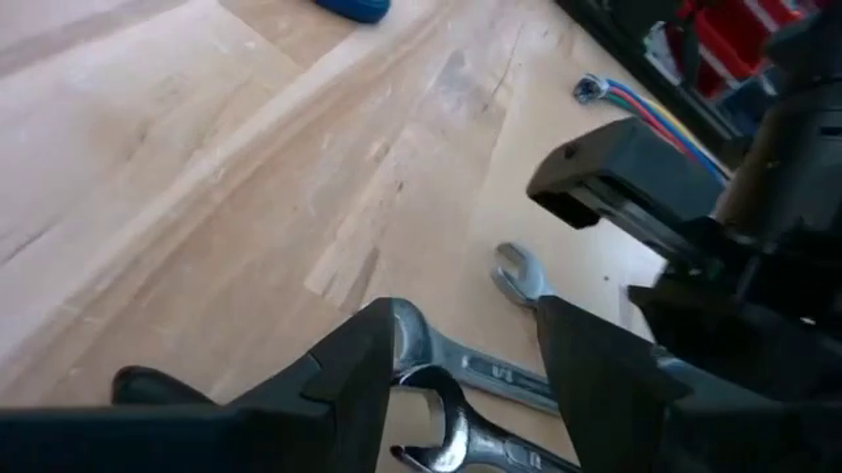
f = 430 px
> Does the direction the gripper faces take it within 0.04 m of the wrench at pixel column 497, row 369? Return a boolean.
False
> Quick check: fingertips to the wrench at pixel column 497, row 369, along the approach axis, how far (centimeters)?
4.6 cm.
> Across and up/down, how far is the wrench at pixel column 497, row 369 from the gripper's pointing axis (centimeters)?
2.0 cm to the right, then 5.4 cm down.
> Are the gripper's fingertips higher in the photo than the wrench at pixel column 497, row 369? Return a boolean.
True.
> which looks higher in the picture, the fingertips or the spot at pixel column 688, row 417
The fingertips.
